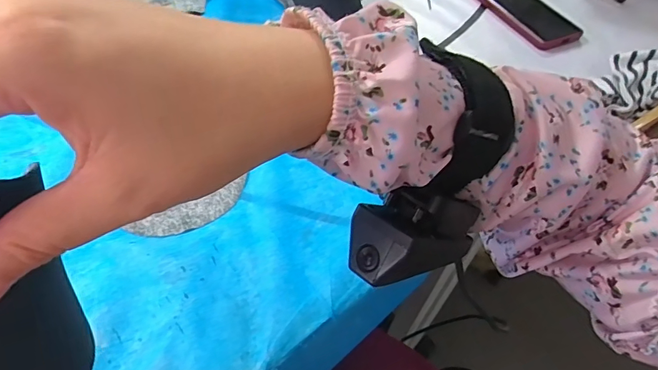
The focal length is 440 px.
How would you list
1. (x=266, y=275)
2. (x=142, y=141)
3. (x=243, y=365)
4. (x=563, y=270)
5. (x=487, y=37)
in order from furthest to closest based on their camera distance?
1. (x=487, y=37)
2. (x=266, y=275)
3. (x=243, y=365)
4. (x=563, y=270)
5. (x=142, y=141)

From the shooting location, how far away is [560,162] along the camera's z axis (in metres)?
0.195

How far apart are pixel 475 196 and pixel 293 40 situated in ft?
0.370

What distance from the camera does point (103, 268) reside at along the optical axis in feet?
1.173

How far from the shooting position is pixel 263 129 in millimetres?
138

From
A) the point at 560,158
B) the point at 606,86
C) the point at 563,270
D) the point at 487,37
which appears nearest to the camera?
the point at 560,158

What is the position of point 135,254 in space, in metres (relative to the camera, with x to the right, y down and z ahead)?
(-0.157, 0.056, 0.363)

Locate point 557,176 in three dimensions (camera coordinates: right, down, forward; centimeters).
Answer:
(10.0, -0.4, 19.4)

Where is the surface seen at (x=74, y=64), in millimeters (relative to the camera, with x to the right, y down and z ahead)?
(-62, -29, 108)

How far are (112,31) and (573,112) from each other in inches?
7.54

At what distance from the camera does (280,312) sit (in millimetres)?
343

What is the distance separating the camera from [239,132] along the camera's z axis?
0.134 meters

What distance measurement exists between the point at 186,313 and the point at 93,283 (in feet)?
0.267

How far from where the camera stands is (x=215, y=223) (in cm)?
39.0

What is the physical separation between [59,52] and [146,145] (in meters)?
0.030

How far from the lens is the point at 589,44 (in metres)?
0.566

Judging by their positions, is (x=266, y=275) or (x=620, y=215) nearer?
(x=620, y=215)

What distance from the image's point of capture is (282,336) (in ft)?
1.100

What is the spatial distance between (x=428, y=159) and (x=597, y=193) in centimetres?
10.1

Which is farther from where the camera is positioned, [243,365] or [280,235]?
[280,235]

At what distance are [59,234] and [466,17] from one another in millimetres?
609

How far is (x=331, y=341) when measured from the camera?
368mm
